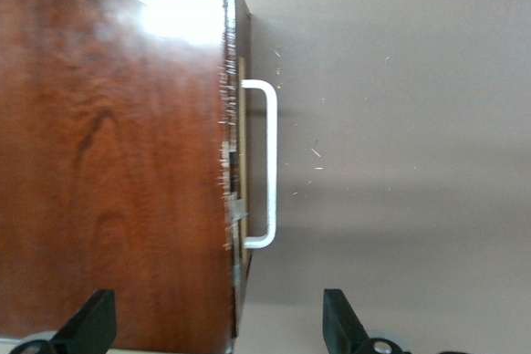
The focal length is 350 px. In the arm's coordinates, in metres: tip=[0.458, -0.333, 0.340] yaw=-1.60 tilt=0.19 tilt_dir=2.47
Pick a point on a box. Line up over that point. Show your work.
Box: pixel (93, 154)
Where the gripper would land: (262, 153)
Error right in the picture ≈ -0.131 m
Error up in the picture ≈ 0.041 m
Picture right, in the arm's axes = (cos(yaw), sin(yaw)) = (cos(-1.60), sin(-1.60)) = (-0.029, -1.000)
Picture up, in the arm's axes = (-sin(yaw), cos(yaw)) = (1.000, -0.029)
Move = error right × picture right + error up × picture up = -0.131 × (-0.029, -1.000) + 0.041 × (1.000, -0.029) = (0.045, 0.130) m
New position = tip + move = (0.458, -0.333) + (0.045, 0.130) = (0.503, -0.203) m
Distance to move = √(0.045² + 0.130²) = 0.138 m
Lined up already (within 0.02 m)? 0.138 ≥ 0.02, so no
